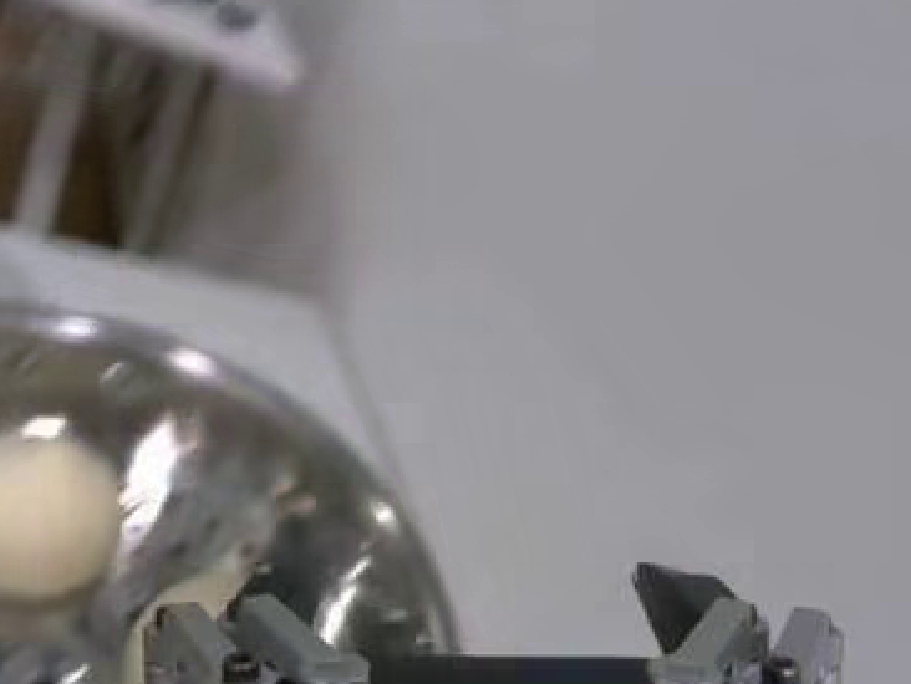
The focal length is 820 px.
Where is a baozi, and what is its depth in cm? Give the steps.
Pixel: (23, 516)
Edge pixels: (17, 603), (33, 437)
Size in pixels = sqrt((33 - 17)**2 + (603 - 437)**2) = 167 px
Physical size ~ 6.8 cm
Distance from the camera = focal length * physical size / size in pixels = 820 * 6.8 / 167 = 33.4 cm
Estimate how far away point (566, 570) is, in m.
0.552
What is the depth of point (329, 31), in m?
1.001
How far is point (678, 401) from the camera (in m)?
0.497
